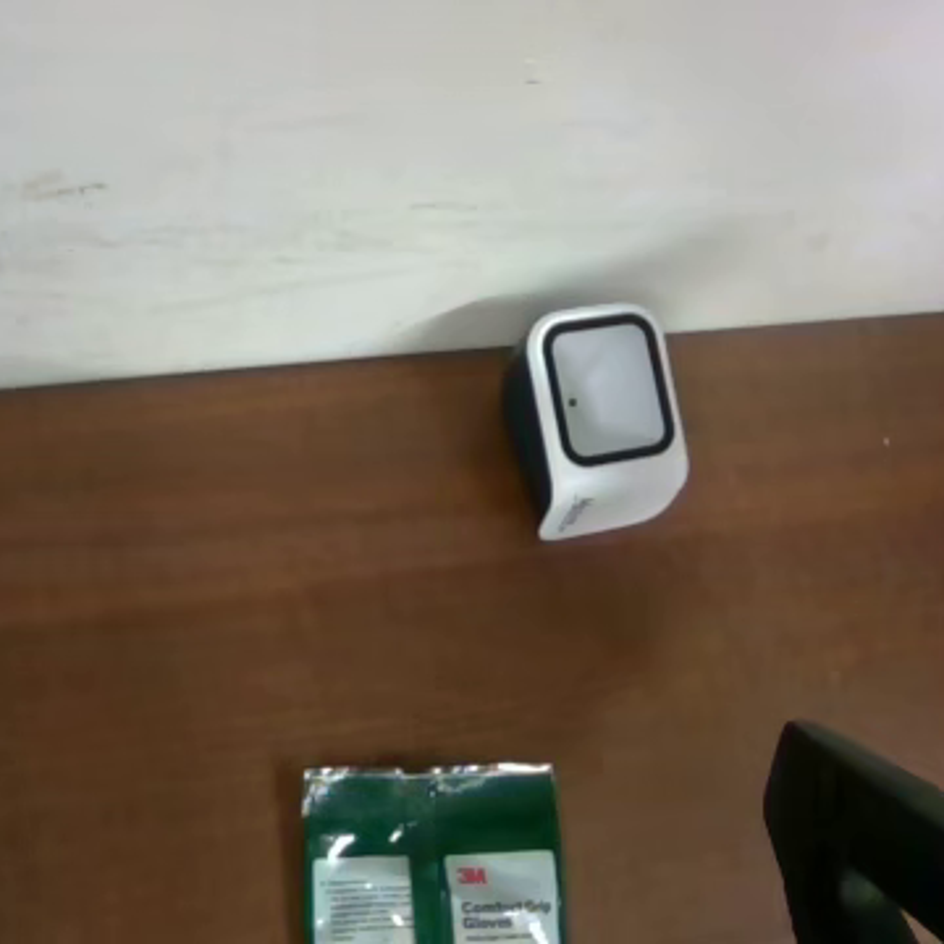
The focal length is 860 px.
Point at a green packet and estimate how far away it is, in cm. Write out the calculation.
Position in the image: (431, 843)
Edges: (306, 859), (560, 852)
Apparent span = √((560 − 306)² + (859 − 852)²) = 254 px
True span ≈ 13.8 cm
Depth = focal length × true span ÷ apparent span = 860 × 13.8 ÷ 254 = 46.7 cm
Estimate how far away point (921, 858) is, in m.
0.070
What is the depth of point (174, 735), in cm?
46.5
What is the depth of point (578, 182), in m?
0.445
